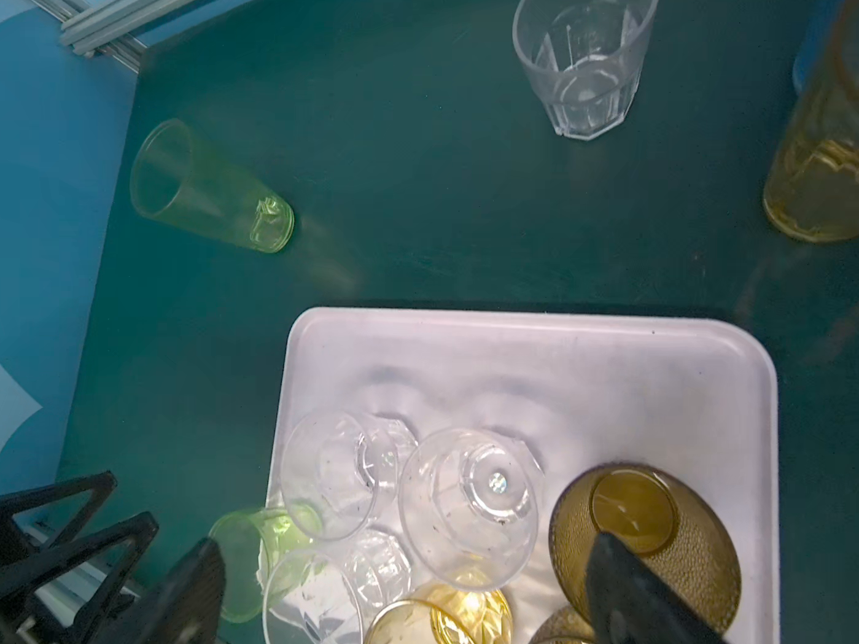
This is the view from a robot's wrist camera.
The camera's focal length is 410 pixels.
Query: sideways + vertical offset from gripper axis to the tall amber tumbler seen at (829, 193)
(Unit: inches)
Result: Right: 8.9 inches, then up: 2.1 inches
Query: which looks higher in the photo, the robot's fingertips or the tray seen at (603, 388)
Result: The tray seen at (603, 388)
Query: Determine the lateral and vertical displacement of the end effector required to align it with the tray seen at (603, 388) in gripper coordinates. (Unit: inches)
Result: Right: 5.9 inches, then down: 3.0 inches
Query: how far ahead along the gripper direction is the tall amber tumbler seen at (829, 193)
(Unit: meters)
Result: 0.160 meters
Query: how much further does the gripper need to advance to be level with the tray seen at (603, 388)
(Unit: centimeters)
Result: 18.6 centimeters
